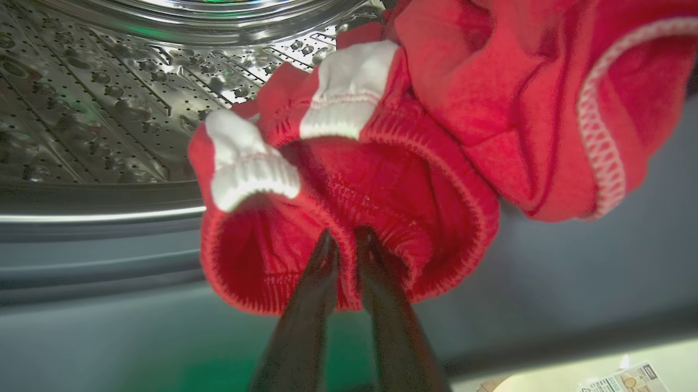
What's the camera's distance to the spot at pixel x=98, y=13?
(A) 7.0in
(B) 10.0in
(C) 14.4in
B
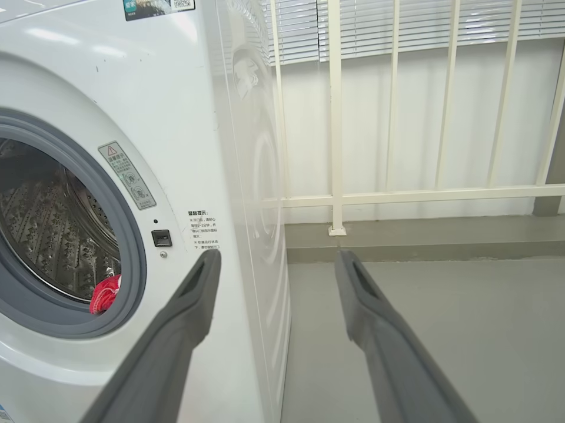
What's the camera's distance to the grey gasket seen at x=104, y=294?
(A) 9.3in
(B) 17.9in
B
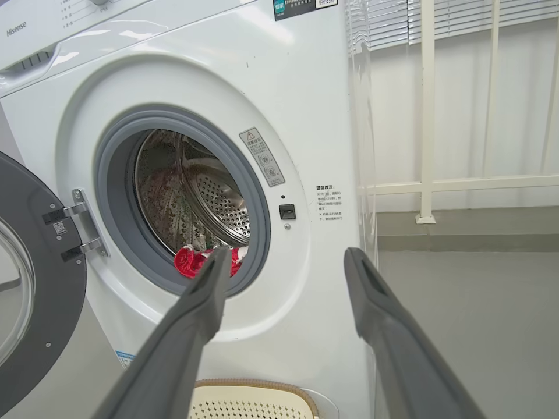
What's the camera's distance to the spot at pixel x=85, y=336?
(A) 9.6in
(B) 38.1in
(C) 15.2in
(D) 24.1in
B
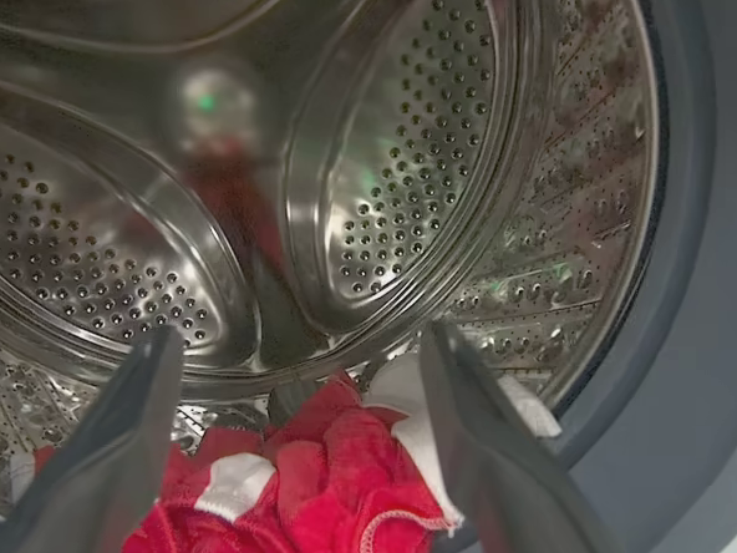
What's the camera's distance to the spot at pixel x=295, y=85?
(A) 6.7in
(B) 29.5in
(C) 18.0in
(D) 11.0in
C
